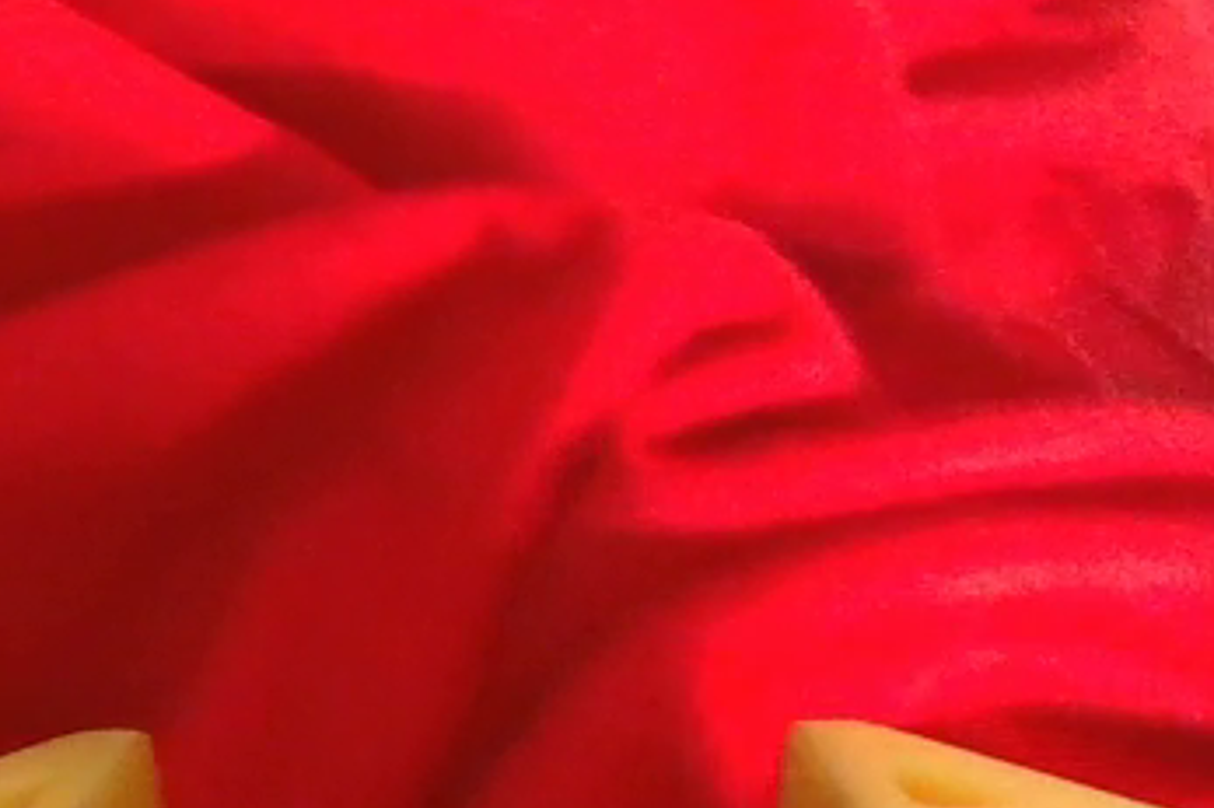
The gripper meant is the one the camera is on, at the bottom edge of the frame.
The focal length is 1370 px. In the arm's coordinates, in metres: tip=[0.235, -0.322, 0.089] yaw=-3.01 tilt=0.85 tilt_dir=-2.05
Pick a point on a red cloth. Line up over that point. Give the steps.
Red cloth: pixel (110, 120)
Spot straight below the gripper: (339, 759)
Gap right in the picture ≈ -0.017 m
Gap up in the picture ≈ 0.056 m
Picture right, in the arm's axes = (cos(yaw), sin(yaw)) = (cos(-3.01), sin(-3.01)) = (-0.991, -0.131)
Picture up, in the arm's axes = (-sin(yaw), cos(yaw)) = (0.131, -0.991)
Move = gap right × picture right + gap up × picture up = -0.017 × (-0.991, -0.131) + 0.056 × (0.131, -0.991) = (0.024, -0.053) m
New position = tip + move = (0.235, -0.322) + (0.024, -0.053) = (0.259, -0.375) m
Length of the move = √(0.024² + (-0.053)²) = 0.058 m
Already lined up (within 0.02 m)? 0.058 ≥ 0.02, so no
